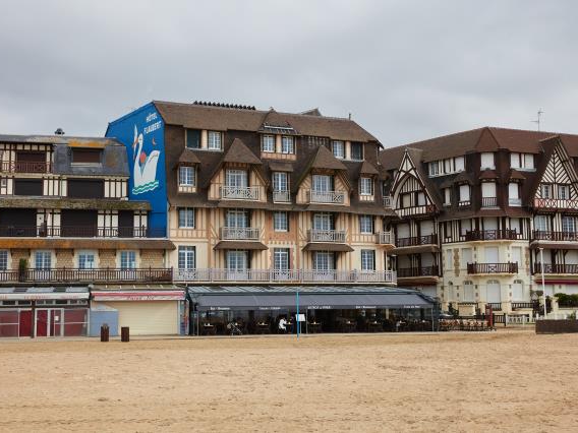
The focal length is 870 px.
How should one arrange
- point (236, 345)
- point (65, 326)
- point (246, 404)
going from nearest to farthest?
point (246, 404) < point (236, 345) < point (65, 326)

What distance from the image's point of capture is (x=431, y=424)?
17.6 metres

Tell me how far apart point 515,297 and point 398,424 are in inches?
1768

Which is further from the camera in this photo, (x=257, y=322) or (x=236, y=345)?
(x=257, y=322)

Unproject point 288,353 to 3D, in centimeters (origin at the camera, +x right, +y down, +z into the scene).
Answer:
(-2, 500, 3194)

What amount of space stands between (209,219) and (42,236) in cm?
920

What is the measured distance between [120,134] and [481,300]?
26971 mm

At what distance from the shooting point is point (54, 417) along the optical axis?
59.7 feet

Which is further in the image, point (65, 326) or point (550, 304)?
point (550, 304)

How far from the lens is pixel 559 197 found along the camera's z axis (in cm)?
6286

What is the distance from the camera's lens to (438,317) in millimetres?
49044

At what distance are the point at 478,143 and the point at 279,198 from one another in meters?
18.4

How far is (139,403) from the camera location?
20.1 meters

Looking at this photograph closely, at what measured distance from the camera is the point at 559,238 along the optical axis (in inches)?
2465

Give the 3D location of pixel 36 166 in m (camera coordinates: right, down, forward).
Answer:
(-14.50, -2.89, 50.33)

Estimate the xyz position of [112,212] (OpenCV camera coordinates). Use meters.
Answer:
(-9.96, -0.20, 49.49)

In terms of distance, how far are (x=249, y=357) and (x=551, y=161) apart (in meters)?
39.2

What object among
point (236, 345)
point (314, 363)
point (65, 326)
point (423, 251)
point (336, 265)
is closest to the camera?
point (314, 363)

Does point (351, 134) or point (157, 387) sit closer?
point (157, 387)

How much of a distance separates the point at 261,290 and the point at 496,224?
21306 mm

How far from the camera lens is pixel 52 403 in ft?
65.4

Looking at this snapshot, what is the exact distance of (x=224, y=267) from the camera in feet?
163

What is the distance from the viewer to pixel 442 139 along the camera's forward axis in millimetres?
67528
